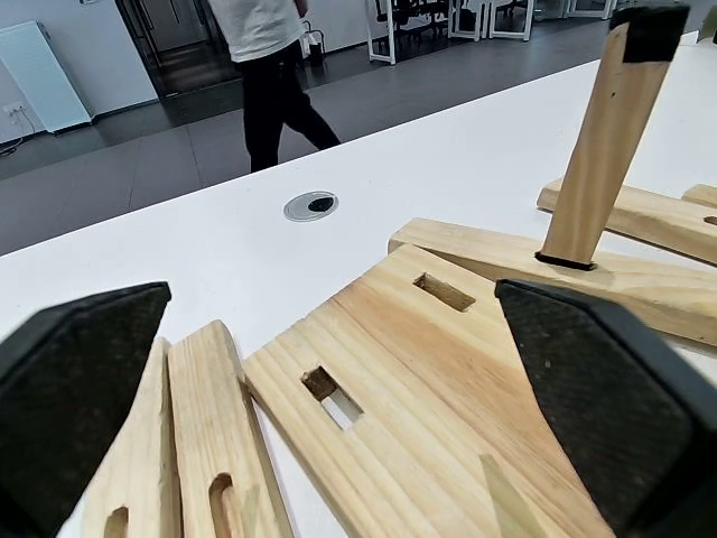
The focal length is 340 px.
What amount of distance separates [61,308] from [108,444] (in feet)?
0.100

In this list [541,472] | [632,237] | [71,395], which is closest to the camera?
[71,395]

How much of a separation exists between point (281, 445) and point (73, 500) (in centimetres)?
11.9

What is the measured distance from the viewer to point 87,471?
0.066m

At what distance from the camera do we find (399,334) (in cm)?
19.5

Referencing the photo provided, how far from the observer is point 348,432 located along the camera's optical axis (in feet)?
0.515

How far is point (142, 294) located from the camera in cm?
8.7

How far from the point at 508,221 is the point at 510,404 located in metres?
0.206

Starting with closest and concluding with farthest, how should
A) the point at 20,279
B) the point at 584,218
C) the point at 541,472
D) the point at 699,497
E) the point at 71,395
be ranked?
the point at 699,497
the point at 71,395
the point at 541,472
the point at 584,218
the point at 20,279

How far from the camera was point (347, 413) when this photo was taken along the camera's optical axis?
0.173m

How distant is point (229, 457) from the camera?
16.1 centimetres

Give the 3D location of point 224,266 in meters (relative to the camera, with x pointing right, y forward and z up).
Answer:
(-0.127, 0.328, 0.016)

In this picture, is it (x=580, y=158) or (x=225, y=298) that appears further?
(x=225, y=298)

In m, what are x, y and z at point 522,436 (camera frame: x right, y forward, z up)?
(0.070, 0.143, -0.065)

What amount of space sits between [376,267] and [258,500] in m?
0.155

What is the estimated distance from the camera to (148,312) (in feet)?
0.290

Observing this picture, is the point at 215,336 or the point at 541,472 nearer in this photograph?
the point at 541,472

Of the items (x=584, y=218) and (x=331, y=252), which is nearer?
(x=584, y=218)

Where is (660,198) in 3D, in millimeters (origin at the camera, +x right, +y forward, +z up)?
(235, 260, 64)

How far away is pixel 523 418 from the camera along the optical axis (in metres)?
0.148

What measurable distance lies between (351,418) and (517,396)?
7.9 centimetres

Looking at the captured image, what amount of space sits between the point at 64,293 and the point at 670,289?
0.480 meters

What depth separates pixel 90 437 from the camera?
6.7 centimetres
